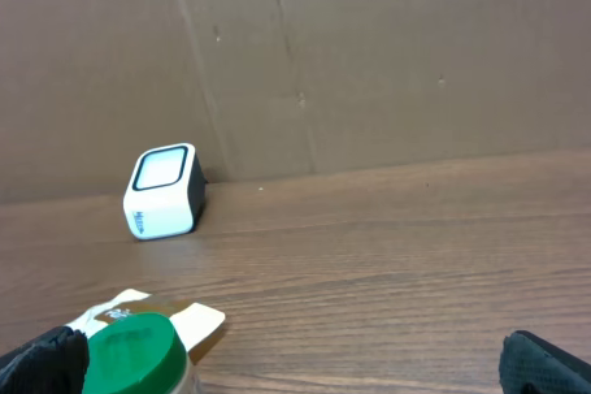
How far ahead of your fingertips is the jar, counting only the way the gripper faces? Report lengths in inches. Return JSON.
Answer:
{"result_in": 3.8}
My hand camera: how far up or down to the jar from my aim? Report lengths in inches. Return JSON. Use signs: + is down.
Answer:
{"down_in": 4.9}
